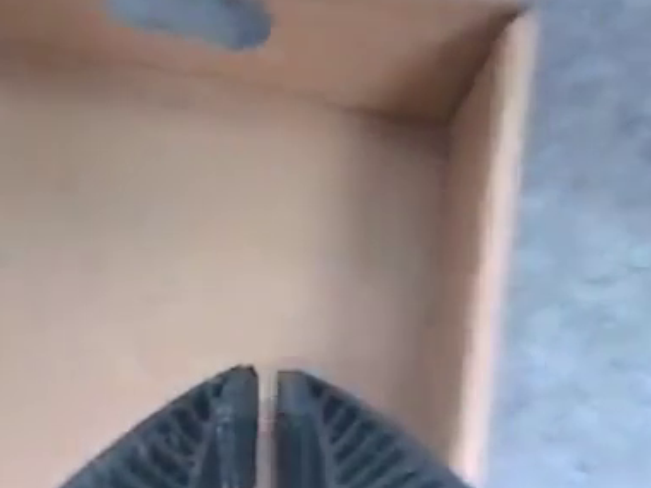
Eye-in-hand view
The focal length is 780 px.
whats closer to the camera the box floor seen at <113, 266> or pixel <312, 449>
Pixel <312, 449> is nearer the lens.

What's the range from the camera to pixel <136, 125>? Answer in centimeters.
Estimated at 25.5cm.

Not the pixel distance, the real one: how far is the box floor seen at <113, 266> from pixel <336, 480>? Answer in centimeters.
Looks like 16.0cm.

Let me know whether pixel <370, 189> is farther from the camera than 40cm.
No.

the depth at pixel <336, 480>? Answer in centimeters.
10.1cm, roughly.

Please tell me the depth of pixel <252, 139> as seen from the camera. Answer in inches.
I'd say 10.0in.

